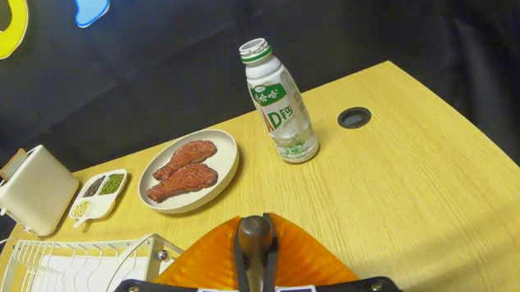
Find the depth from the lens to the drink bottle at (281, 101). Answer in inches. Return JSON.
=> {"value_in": 11.9}
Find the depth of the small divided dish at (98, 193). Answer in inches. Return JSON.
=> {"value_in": 19.3}
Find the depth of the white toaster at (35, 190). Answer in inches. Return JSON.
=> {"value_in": 16.6}
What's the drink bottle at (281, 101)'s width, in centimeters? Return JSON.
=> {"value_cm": 5.5}
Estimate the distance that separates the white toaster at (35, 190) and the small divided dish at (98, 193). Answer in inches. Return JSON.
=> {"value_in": 6.5}
